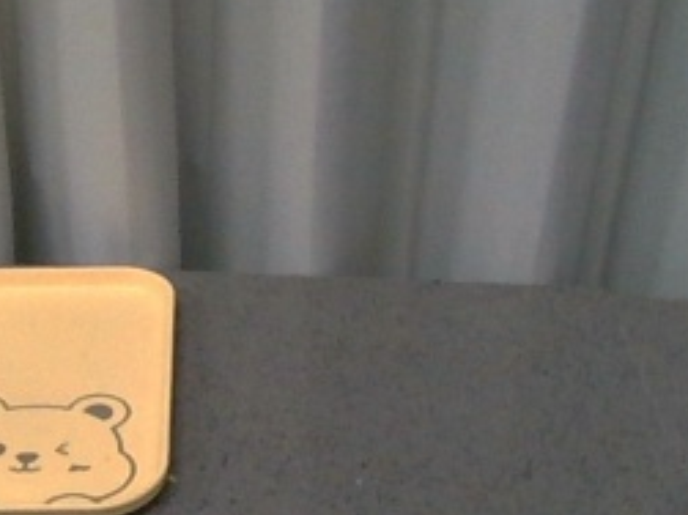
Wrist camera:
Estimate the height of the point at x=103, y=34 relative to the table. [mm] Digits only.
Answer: 159
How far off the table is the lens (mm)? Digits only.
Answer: 338
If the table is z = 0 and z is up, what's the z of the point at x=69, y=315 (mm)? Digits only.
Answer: 0
